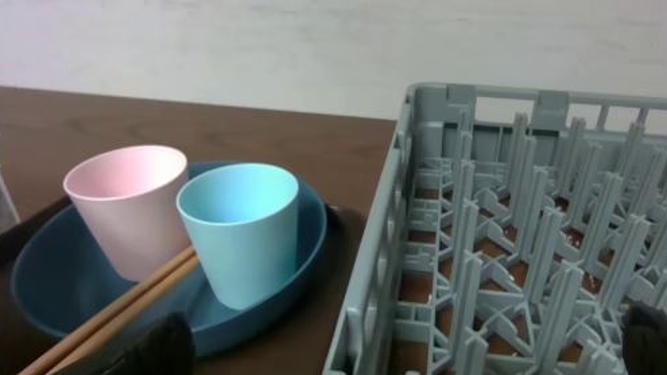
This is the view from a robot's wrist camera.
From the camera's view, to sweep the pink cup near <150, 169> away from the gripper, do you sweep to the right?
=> No
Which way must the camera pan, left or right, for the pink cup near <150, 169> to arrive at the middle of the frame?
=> Left
